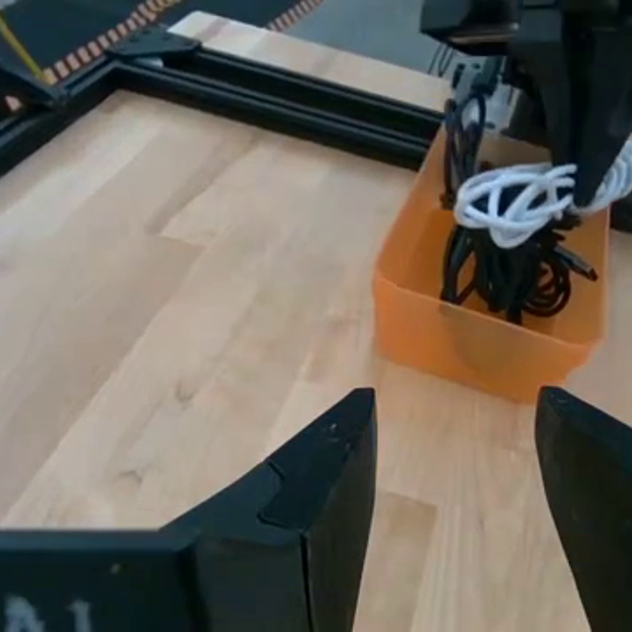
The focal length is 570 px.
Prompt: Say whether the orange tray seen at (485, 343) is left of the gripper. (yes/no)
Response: No

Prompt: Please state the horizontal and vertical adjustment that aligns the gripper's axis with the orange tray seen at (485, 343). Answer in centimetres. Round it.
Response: Right: 3 centimetres, then down: 6 centimetres

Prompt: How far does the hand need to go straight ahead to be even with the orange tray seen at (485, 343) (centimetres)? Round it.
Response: Roughly 18 centimetres

